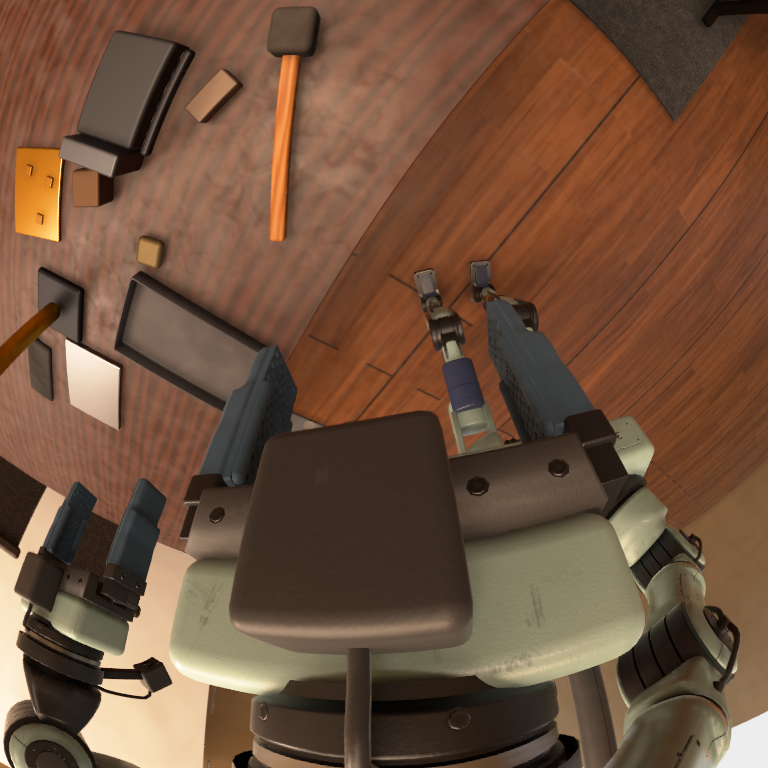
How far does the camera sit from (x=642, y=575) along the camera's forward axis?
0.369m

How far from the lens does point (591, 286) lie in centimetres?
119.0

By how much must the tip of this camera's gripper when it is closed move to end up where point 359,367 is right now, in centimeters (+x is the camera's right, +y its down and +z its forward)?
(-10.1, -5.1, 126.1)

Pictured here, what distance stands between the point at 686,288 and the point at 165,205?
191.7 centimetres

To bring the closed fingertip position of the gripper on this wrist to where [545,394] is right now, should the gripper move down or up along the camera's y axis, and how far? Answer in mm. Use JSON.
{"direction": "down", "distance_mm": 20}

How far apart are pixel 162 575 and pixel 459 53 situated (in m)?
2.342

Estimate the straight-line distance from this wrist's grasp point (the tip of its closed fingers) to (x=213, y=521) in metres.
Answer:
0.107

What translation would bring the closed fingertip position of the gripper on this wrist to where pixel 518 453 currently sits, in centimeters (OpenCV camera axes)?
(2.9, 3.2, -8.7)

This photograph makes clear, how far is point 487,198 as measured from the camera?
0.993 m

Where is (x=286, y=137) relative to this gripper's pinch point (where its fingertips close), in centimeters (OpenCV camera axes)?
(-9.9, -23.1, 12.1)

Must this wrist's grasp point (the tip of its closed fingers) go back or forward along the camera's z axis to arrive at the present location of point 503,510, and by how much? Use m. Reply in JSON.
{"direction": "back", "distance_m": 0.096}

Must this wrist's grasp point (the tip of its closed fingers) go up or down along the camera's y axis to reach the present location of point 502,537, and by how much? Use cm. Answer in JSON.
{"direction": "down", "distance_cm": 4.5}

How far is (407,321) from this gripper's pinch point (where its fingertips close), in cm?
115.6

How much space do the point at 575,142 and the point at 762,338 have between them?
2.065 m

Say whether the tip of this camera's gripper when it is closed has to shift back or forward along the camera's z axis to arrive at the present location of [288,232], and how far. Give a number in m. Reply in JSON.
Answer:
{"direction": "forward", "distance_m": 0.204}

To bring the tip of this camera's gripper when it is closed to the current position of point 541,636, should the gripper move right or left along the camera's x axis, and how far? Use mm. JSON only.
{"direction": "right", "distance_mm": 24}

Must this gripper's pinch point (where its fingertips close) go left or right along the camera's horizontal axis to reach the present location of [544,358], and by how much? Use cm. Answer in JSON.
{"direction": "right", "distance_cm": 5.3}

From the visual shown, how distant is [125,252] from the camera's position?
0.350 m

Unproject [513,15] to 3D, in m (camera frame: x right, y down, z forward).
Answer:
(0.136, -0.388, 0.196)

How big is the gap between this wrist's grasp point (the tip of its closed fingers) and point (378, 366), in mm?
1262
